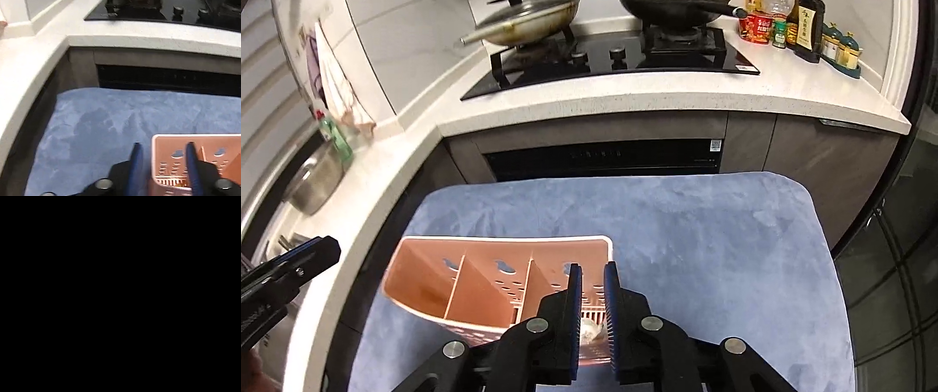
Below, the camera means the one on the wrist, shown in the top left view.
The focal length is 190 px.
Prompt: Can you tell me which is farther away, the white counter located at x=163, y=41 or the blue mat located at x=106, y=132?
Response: The white counter.

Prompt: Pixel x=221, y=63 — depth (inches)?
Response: 21.9 inches.

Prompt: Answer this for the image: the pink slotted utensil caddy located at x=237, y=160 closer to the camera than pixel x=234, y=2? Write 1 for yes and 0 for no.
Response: 1

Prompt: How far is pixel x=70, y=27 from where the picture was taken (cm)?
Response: 61.0 centimeters.

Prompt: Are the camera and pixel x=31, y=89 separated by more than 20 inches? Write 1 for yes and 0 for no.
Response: 0

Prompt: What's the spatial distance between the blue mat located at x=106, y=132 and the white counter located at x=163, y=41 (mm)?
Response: 317 millimeters.

